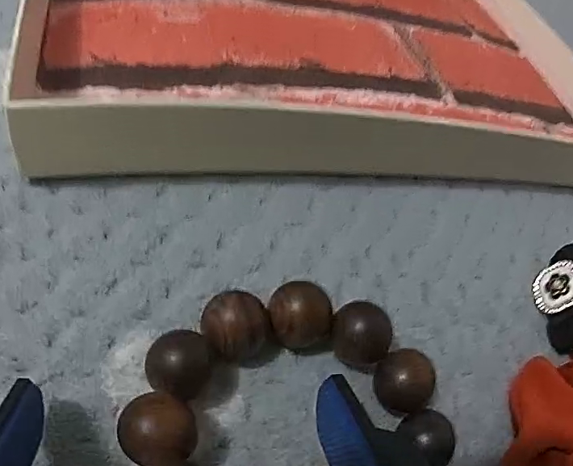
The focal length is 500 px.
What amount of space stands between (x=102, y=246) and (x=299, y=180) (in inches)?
3.04

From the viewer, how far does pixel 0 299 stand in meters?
0.127

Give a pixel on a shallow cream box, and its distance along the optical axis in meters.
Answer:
(306, 149), 0.176 meters

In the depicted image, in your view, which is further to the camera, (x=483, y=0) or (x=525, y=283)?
(x=483, y=0)

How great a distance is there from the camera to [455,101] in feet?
0.839

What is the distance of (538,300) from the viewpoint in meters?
0.190

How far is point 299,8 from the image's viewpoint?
267 mm

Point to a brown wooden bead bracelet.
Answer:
(262, 312)

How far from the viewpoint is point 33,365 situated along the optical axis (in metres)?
0.120

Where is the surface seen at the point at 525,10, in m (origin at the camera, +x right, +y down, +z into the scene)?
(0.190, -0.166, 0.322)

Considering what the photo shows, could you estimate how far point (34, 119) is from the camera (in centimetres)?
13.2

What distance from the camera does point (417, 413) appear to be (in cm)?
13.3

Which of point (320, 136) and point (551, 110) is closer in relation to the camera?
point (320, 136)

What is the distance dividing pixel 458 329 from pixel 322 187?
0.237 feet

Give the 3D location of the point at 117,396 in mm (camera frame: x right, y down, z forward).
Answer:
(-44, 44, 123)

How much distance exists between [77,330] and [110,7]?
0.567 ft

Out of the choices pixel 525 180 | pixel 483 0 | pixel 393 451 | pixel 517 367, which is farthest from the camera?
pixel 483 0

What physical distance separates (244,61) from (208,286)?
11.8cm

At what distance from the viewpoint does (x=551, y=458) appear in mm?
125
